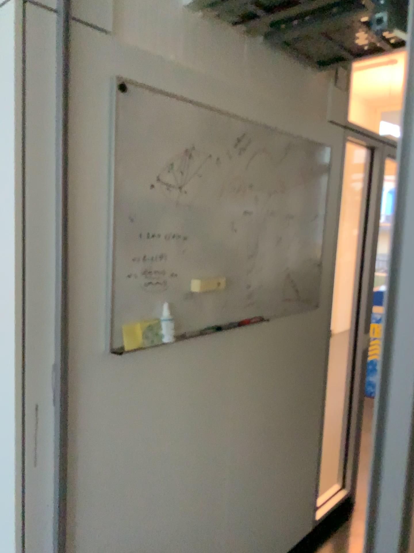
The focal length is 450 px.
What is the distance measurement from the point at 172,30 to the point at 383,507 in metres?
1.35

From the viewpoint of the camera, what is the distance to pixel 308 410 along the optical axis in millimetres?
2279

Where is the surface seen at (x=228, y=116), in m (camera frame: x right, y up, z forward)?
(0.08, 0.53, 1.55)

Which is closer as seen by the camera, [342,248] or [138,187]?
[138,187]

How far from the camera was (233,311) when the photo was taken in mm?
1685

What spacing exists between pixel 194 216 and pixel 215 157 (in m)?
0.22

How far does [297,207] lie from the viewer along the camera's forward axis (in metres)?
1.93

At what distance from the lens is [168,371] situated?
1.49 metres

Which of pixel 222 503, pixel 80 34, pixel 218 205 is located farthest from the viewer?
pixel 222 503

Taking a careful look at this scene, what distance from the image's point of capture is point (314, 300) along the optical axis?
2150 mm

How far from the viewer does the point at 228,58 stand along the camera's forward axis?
1562 millimetres

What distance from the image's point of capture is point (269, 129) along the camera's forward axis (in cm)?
174

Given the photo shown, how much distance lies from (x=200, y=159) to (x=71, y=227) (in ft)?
1.69

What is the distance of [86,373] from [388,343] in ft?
3.12

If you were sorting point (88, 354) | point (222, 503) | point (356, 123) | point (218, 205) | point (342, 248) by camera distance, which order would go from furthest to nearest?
point (342, 248) > point (356, 123) > point (222, 503) > point (218, 205) > point (88, 354)

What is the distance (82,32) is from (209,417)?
1304 mm

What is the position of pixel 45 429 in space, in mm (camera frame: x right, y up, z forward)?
(-416, -412, 1168)

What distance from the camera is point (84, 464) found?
50.4 inches

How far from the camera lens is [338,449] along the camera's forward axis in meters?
2.72

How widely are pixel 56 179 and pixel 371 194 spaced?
77.5 inches

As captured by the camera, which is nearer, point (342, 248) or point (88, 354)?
point (88, 354)

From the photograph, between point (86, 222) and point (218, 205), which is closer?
point (86, 222)

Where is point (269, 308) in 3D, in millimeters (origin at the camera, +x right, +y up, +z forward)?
(261, -158, 1858)
